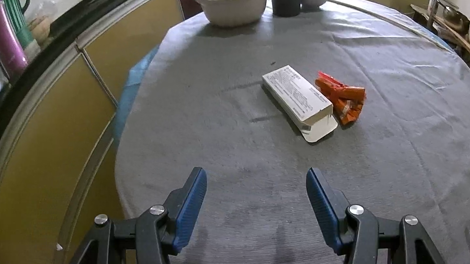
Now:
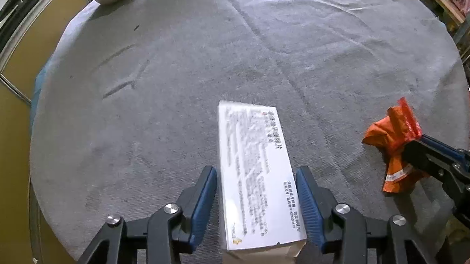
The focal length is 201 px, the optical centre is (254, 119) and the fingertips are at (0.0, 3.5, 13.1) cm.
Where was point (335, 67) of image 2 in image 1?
[432, 135]
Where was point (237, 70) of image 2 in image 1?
[378, 127]
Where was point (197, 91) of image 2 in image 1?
[348, 139]
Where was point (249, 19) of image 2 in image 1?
[376, 86]
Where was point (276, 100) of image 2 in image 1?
[403, 155]
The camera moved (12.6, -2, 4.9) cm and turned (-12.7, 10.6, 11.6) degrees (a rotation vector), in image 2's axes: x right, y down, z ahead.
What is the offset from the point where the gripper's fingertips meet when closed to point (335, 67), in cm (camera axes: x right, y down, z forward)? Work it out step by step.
Match in image 1: (432, 135)
Lens distortion: too large to triangulate
Depth ≈ 19.1 cm
Right of the camera ≈ 8.4 cm
Down from the camera ≈ -5.5 cm
Offset = (right, down, depth) − fingertips = (8.4, -5.5, 19.1) − (0.0, 3.5, 13.1) = (8.4, -9.0, 6.0) cm
Between the fingers? no
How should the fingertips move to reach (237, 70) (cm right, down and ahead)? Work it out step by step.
Match in image 1: (378, 127)
Lens distortion: too large to triangulate
Depth ≈ 19.2 cm
Right of the camera ≈ -1.7 cm
Down from the camera ≈ -4.9 cm
Offset = (right, down, depth) − fingertips = (-1.7, -4.9, 19.2) − (0.0, 3.5, 13.1) = (-1.7, -8.4, 6.1) cm
Between the fingers? no
